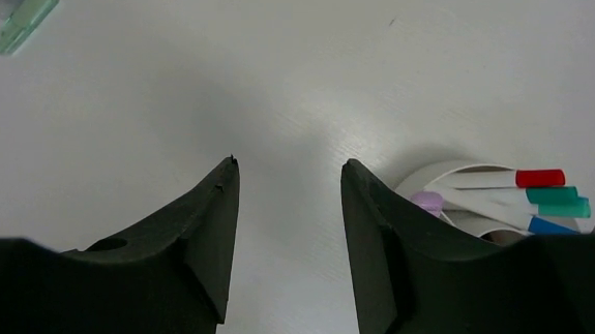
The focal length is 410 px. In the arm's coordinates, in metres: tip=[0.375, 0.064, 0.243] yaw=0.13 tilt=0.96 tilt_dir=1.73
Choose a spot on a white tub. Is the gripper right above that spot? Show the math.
White tub: at (426, 176)
Going straight down, the gripper lands at: (306, 154)
Error right in the image ≈ 0.101 m
Error up in the image ≈ -0.017 m
Image right, in the arm's axes = (cos(yaw), sin(yaw)) = (cos(0.13), sin(0.13)) = (0.992, 0.130)
Image up, in the arm's axes = (-sin(yaw), cos(yaw)) = (-0.130, 0.992)
Move = error right × image right + error up × image up = 0.101 × (0.992, 0.130) + (-0.017) × (-0.130, 0.992) = (0.102, -0.004) m
Goal = tip + move = (0.375, 0.064) + (0.102, -0.004) = (0.477, 0.060) m
Distance to move = √(0.102² + (-0.004)²) = 0.102 m
Lined up (within 0.02 m)? 0.102 ≥ 0.02, so no
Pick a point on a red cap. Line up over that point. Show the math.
Red cap: at (538, 179)
Going straight down, the gripper lands at: (306, 154)
Error right in the image ≈ 0.171 m
Error up in the image ≈ -0.018 m
Image right, in the arm's axes = (cos(yaw), sin(yaw)) = (cos(0.13), sin(0.13)) = (0.992, 0.130)
Image up, in the arm's axes = (-sin(yaw), cos(yaw)) = (-0.130, 0.992)
Move = error right × image right + error up × image up = 0.171 × (0.992, 0.130) + (-0.018) × (-0.130, 0.992) = (0.172, 0.004) m
Goal = tip + move = (0.375, 0.064) + (0.172, 0.004) = (0.547, 0.068) m
Distance to move = √(0.172² + 0.004²) = 0.172 m
Already lined up (within 0.02 m)? 0.172 ≥ 0.02, so no
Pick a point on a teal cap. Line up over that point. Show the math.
Teal cap: at (556, 195)
Going straight down, the gripper lands at: (306, 154)
Error right in the image ≈ 0.180 m
Error up in the image ≈ -0.030 m
Image right, in the arm's axes = (cos(yaw), sin(yaw)) = (cos(0.13), sin(0.13)) = (0.992, 0.130)
Image up, in the arm's axes = (-sin(yaw), cos(yaw)) = (-0.130, 0.992)
Move = error right × image right + error up × image up = 0.180 × (0.992, 0.130) + (-0.030) × (-0.130, 0.992) = (0.182, -0.006) m
Goal = tip + move = (0.375, 0.064) + (0.182, -0.006) = (0.557, 0.058) m
Distance to move = √(0.182² + (-0.006)²) = 0.182 m
Already lined up (within 0.02 m)? 0.182 ≥ 0.02, so no
